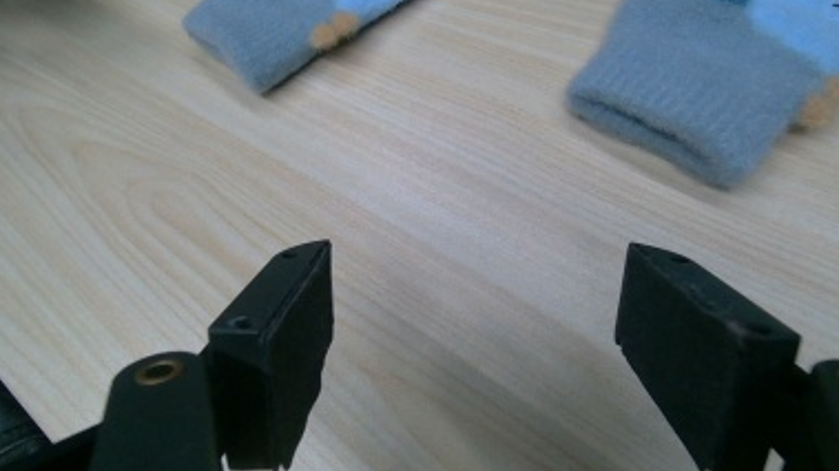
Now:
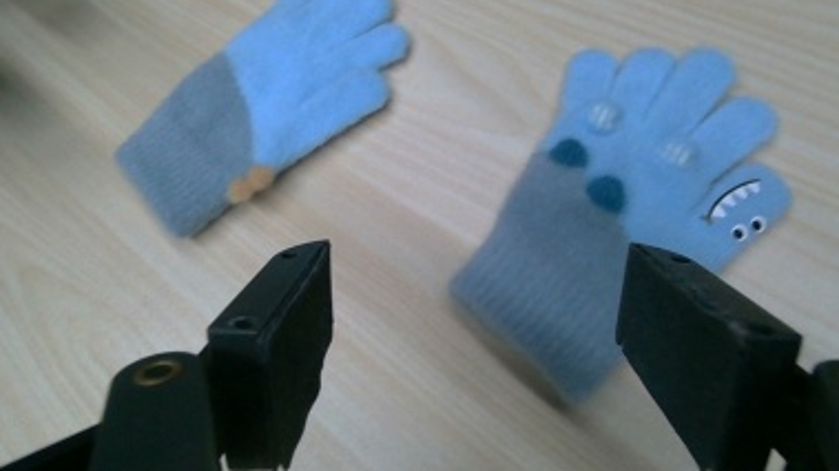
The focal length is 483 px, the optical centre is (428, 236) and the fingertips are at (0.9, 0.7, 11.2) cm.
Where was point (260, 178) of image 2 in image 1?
[345, 21]
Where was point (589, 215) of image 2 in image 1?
[712, 12]
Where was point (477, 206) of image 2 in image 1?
[578, 38]
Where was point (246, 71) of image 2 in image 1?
out of view
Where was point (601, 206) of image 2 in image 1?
[724, 0]
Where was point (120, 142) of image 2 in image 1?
[189, 10]
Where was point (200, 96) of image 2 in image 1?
out of view
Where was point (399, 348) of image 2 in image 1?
[514, 166]
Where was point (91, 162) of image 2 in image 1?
[152, 48]
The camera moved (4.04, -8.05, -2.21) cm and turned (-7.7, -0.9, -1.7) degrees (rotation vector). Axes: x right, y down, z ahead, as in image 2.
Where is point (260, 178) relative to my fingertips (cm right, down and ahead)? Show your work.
In image 1: (345, 21)
Lens distortion: small
Corrected for the turn = (345, 21) rotated by (7.7, 0.9, 1.7) degrees = (355, -64)
Shift in y = -64 - 178 = -242 px
Pixels from centre = -64 - 236 = -300 px
Depth = (focal length * move down - pixels from centre * move ahead) / shift = (483 * (-8.05) - (-300) * (-2.21)) / (-242) = (-3888.15 - 663) / (-242) = -4551.15 / (-242) = 18.8 cm
Right of the camera = (x - centre x) * depth / focal length = (260 - 428) * 18.8 / 483 = -6.5 cm
Down from the camera = (y - centre y) * depth / focal length = (178 - 236) * 18.8 / 483 = -2.3 cm
From the fingertips = (right, down, depth) - fingertips = (-6.5, -2.3, 18.8) - (0.9, 0.7, 11.2) = (-7.4, -3.0, 7.6) cm
Is that point where the fingertips would close? no
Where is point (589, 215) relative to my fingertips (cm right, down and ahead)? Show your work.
In image 1: (712, 12)
Lens distortion: small
Corrected for the turn = (712, 12) rotated by (7.7, 0.9, 1.7) degrees = (753, -66)
Shift in y = -66 - 215 = -281 px
Pixels from centre = -66 - 236 = -302 px
Depth = (focal length * move down - pixels from centre * move ahead) / shift = (483 * (-8.05) - (-302) * (-2.21)) / (-281) = (-3888.15 - 667.42) / (-281) = -4555.57 / (-281) = 16.2 cm
Right of the camera = (x - centre x) * depth / focal length = (589 - 428) * 16.2 / 483 = 5.4 cm
Down from the camera = (y - centre y) * depth / focal length = (215 - 236) * 16.2 / 483 = -0.7 cm
From the fingertips = (right, down, depth) - fingertips = (5.4, -0.7, 16.2) - (0.9, 0.7, 11.2) = (4.5, -1.4, 5.0) cm
Is that point where the fingertips would close? no
